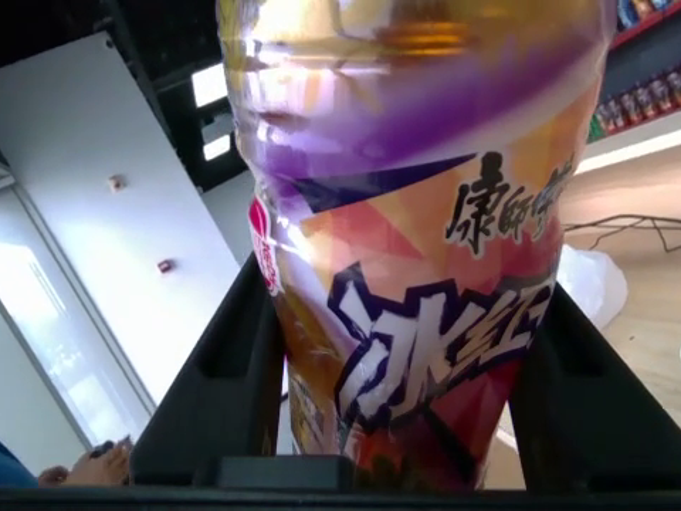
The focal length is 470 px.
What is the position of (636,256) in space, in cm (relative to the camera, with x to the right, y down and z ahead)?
(46.4, 0.1, 70.3)

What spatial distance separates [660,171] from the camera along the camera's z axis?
0.716 m

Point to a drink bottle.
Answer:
(414,185)

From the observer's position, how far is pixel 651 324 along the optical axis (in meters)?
0.515

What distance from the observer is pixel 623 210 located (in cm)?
82.0

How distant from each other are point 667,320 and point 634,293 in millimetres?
104

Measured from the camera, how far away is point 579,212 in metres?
0.940

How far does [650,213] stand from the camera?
76.3 cm

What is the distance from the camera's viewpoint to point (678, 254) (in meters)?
0.627

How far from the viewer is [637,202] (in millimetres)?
782

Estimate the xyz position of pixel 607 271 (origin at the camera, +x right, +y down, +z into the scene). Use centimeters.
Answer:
(34.5, 2.1, 58.1)

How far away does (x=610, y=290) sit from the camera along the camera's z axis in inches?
22.63
